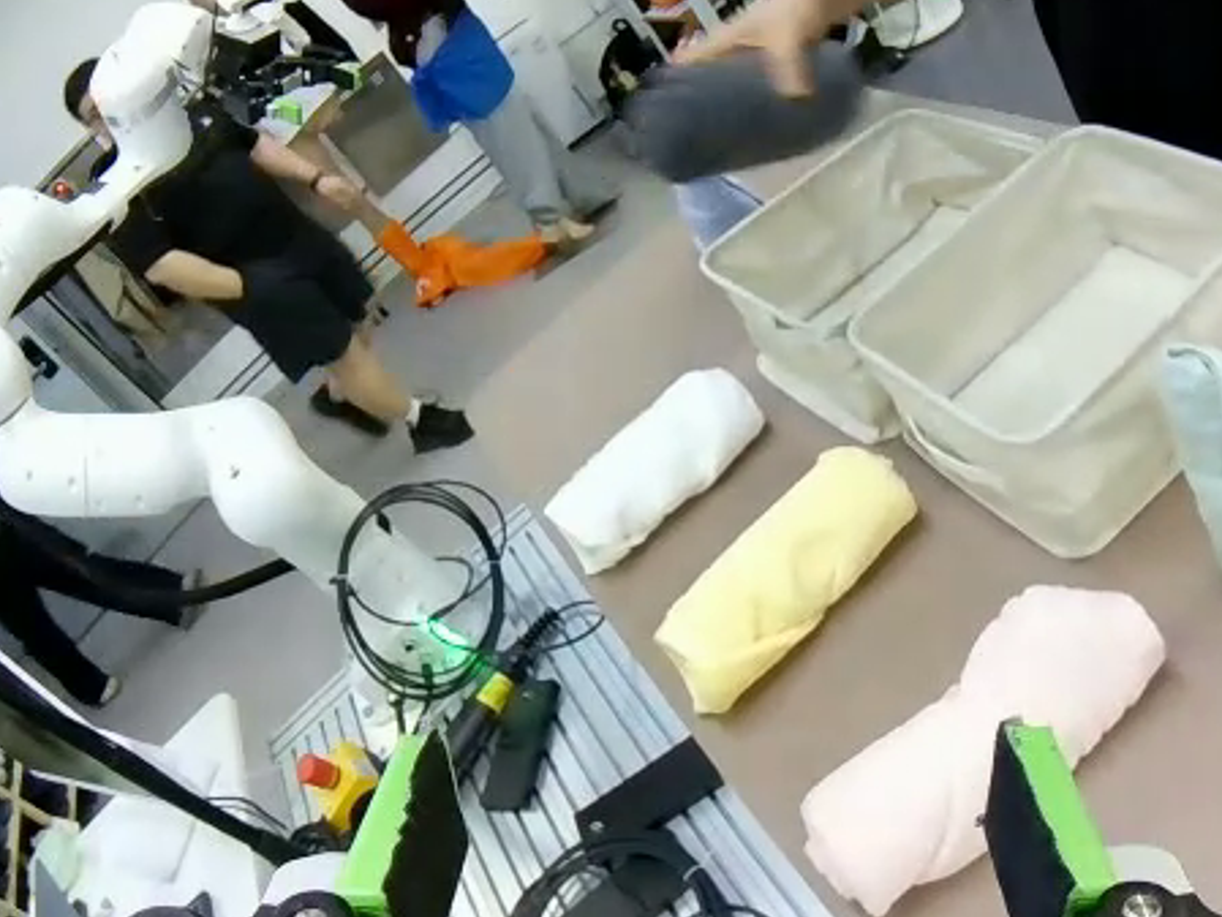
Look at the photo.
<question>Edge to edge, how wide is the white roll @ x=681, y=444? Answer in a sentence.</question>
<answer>The physical width of the white roll @ x=681, y=444 comes out to 8.8 cm.</answer>
